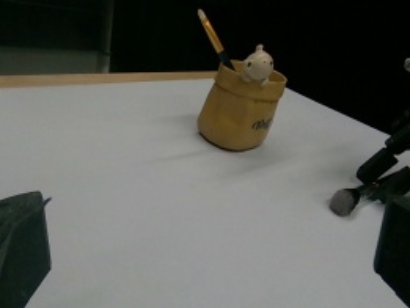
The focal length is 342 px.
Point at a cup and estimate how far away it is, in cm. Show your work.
Position in the image: (237, 111)
Edge pixels: (223, 149), (251, 80)
Span in pixels = sqrt((251 - 223)^2 + (149 - 80)^2) = 74 px
Physical span ≈ 7.3 cm
Distance from the camera = focal length * physical span / span in pixels = 342 * 7.3 / 74 = 33.7 cm
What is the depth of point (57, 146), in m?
0.303
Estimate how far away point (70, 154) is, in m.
0.296
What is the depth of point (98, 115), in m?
0.376
